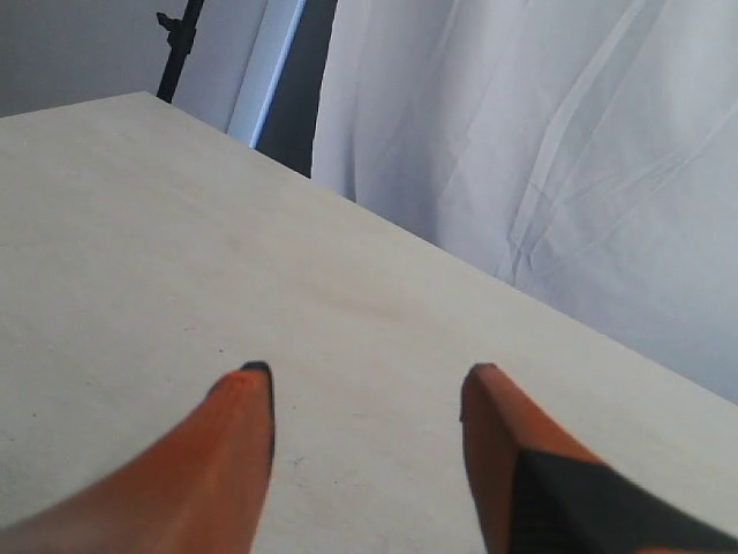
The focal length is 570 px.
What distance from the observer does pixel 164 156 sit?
595 mm

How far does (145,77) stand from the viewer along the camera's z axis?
1.04 m

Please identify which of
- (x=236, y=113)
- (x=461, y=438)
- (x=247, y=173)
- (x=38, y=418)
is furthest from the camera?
(x=236, y=113)

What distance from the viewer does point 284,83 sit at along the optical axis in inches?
43.35

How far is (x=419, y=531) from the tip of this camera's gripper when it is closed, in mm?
261

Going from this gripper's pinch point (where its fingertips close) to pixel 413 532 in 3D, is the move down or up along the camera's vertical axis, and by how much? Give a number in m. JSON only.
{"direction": "down", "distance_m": 0.135}

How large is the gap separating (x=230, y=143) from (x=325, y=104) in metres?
0.18

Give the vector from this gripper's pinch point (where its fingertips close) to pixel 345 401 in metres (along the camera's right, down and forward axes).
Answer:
(-0.018, 0.075, 0.285)

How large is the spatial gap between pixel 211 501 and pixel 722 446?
65.7 centimetres

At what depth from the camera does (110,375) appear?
340 mm

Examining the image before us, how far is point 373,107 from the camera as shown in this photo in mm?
823

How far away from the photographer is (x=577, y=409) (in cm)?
52.5

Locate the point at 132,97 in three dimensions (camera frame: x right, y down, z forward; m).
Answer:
(-0.283, -0.184, 0.688)

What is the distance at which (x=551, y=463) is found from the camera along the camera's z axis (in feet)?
0.26

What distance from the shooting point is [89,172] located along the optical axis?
0.51 m

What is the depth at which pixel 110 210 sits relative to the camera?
0.48 metres

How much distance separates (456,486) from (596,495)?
0.34m

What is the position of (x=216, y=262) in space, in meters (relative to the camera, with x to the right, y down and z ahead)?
(-0.127, 0.010, 0.478)

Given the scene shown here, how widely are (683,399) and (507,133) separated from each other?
383 mm

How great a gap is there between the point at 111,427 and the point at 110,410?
12 millimetres

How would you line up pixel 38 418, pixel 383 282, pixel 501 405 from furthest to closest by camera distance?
1. pixel 383 282
2. pixel 38 418
3. pixel 501 405

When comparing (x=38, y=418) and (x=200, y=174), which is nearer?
(x=38, y=418)

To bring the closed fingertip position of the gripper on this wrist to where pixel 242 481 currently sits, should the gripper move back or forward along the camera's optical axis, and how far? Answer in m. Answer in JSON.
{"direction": "back", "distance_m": 0.024}

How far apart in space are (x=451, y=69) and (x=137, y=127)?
39.7 centimetres

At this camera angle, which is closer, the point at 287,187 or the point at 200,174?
the point at 200,174

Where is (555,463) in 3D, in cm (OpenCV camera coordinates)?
(2.6, 3.0, 8.0)

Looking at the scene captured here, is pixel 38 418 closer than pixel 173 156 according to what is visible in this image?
Yes
